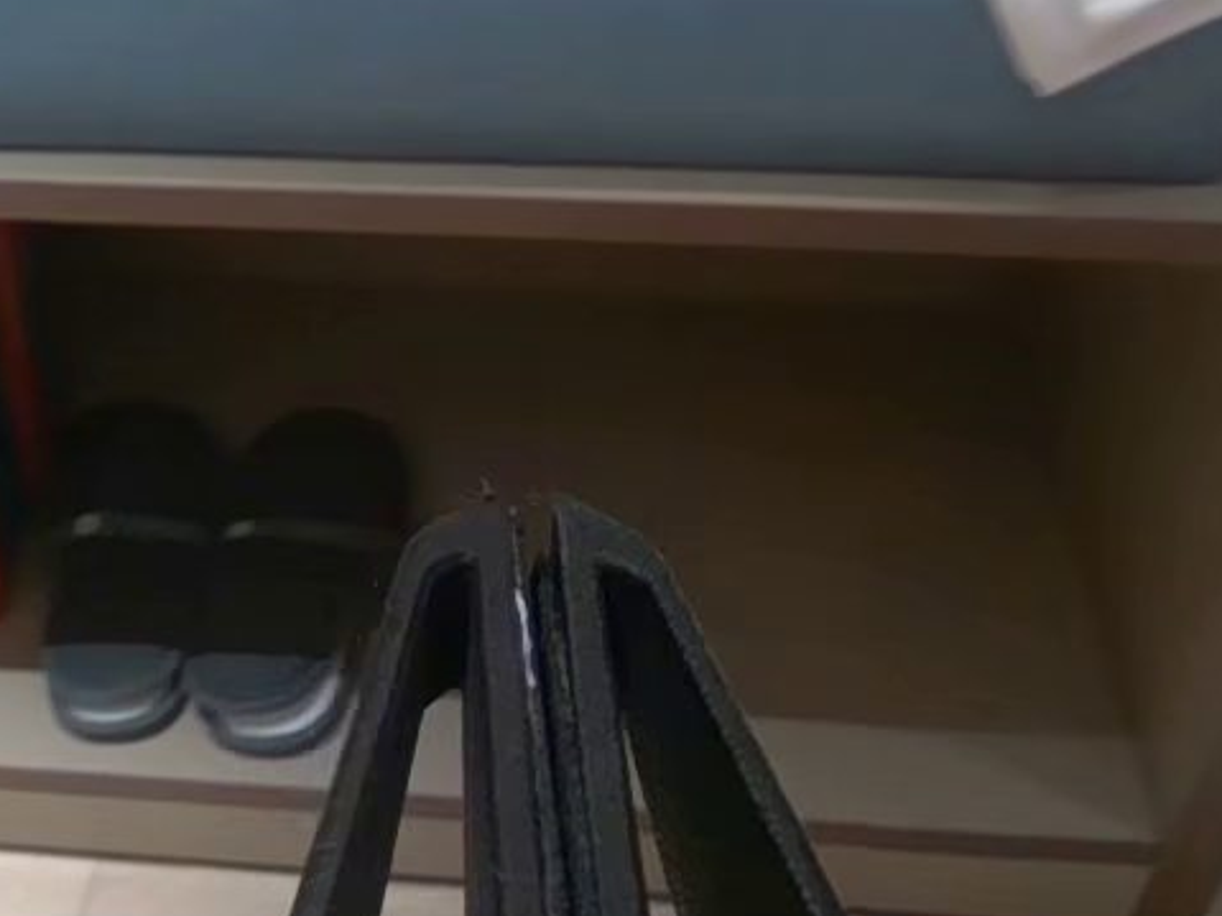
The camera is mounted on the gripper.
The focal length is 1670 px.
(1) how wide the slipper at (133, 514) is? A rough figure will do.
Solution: 9 cm.
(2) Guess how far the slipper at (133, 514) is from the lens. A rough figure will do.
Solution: 99 cm.
